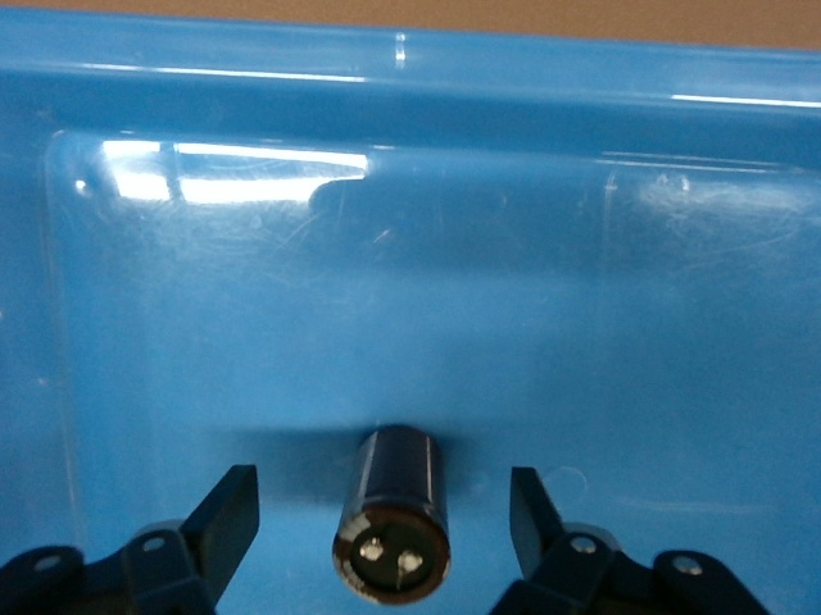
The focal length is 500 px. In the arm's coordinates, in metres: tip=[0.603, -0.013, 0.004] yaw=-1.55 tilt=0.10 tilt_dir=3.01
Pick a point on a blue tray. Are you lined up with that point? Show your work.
Blue tray: at (386, 192)
Spot straight below the gripper: (383, 500)
Gap right in the picture: about 0.004 m
Gap up in the picture: about 0.099 m
Picture right, in the arm's axes = (cos(yaw), sin(yaw)) = (cos(-1.55), sin(-1.55)) = (0.021, -1.000)
Picture up, in the arm's axes = (-sin(yaw), cos(yaw)) = (1.000, 0.021)
Move = gap right * picture right + gap up * picture up = 0.004 * (0.021, -1.000) + 0.099 * (1.000, 0.021) = (0.099, -0.002) m
New position = tip + move = (0.603, -0.013) + (0.099, -0.002) = (0.702, -0.015) m
Length of the move = sqrt(0.099^2 + (-0.002)^2) = 0.099 m
Lined up (within 0.02 m)? 0.099 >= 0.02, so no
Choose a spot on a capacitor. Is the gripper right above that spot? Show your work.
Capacitor: at (395, 506)
Spot straight below the gripper: (383, 500)
Gap right in the picture: about 0.006 m
Gap up in the picture: about 0.023 m
Picture right, in the arm's axes = (cos(yaw), sin(yaw)) = (cos(-1.55), sin(-1.55)) = (0.021, -1.000)
Picture up, in the arm's axes = (-sin(yaw), cos(yaw)) = (1.000, 0.021)
Move = gap right * picture right + gap up * picture up = 0.006 * (0.021, -1.000) + 0.023 * (1.000, 0.021) = (0.023, -0.006) m
New position = tip + move = (0.603, -0.013) + (0.023, -0.006) = (0.626, -0.019) m
Length of the move = sqrt(0.023^2 + (-0.006)^2) = 0.024 m
Lined up (within 0.02 m)? 0.024 >= 0.02, so no
